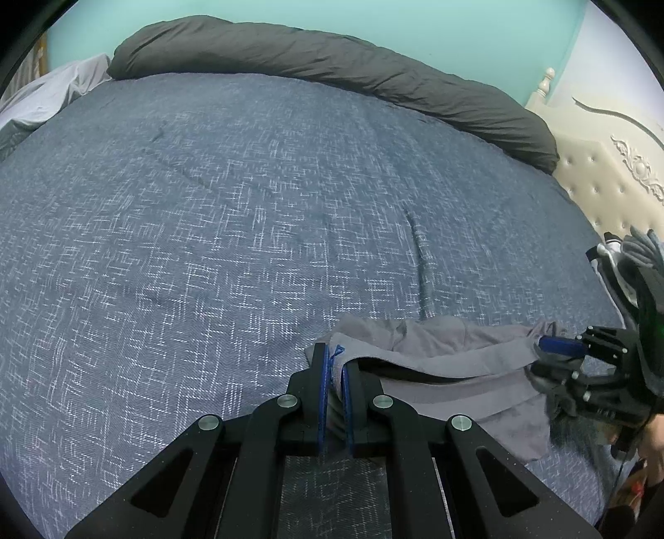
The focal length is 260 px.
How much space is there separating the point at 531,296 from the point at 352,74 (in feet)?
2.316

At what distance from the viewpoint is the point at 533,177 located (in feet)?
2.154

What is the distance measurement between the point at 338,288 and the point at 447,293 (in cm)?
10.7

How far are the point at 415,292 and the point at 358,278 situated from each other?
51 millimetres

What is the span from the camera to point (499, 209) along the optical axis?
385 millimetres

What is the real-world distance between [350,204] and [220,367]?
0.643 ft

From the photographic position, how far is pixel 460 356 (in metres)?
0.172

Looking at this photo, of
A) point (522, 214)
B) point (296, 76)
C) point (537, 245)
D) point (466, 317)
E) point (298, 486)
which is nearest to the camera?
point (298, 486)

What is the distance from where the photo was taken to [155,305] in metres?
0.139

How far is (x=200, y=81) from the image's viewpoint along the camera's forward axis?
0.421 m

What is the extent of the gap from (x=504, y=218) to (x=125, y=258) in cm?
52.4

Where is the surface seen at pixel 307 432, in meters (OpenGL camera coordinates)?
(-0.007, -0.044, -0.065)

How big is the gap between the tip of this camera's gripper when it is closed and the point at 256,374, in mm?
49

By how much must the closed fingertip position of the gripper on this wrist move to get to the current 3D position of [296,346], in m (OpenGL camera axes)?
(-0.022, -0.006, -0.026)

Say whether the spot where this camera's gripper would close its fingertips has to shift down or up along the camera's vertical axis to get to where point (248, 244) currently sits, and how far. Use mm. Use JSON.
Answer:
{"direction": "up", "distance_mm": 64}

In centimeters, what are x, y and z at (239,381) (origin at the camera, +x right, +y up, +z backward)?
(-5.4, -5.7, -13.3)

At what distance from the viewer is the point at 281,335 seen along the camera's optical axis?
15.7cm

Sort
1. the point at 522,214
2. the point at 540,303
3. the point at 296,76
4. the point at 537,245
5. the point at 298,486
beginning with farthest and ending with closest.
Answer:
1. the point at 296,76
2. the point at 522,214
3. the point at 537,245
4. the point at 540,303
5. the point at 298,486

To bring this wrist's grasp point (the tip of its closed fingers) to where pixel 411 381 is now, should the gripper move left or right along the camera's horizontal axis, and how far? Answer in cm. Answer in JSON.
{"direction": "right", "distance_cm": 5.0}

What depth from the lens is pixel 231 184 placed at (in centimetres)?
22.4

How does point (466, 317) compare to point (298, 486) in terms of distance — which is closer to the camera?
point (298, 486)

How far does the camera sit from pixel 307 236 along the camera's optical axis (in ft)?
0.692

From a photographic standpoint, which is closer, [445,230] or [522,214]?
[445,230]

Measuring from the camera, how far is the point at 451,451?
0.179ft

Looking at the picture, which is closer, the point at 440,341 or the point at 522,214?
the point at 440,341

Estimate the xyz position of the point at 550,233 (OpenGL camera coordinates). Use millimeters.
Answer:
(506, 113, -425)

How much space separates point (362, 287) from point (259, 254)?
0.083 m
